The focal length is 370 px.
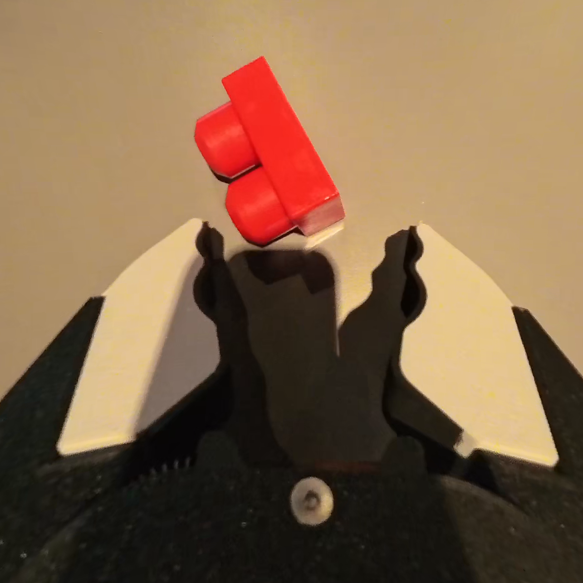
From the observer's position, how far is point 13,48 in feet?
0.587

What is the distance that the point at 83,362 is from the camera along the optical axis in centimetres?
7.6

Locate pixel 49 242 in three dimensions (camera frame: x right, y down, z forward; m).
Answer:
(-0.106, -0.024, 0.164)

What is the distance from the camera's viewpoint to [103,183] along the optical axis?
0.165 meters

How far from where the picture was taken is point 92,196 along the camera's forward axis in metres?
0.165

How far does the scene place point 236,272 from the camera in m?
0.154

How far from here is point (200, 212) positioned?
0.522ft

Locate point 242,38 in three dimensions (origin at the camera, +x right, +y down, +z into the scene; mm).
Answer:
(-24, -126, 167)

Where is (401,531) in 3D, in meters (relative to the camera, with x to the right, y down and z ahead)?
(0.014, 0.029, 0.050)

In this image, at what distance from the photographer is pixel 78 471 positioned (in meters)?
0.061

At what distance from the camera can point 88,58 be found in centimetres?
17.4

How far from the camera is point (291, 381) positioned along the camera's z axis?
147mm

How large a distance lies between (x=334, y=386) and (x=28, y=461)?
0.101 metres
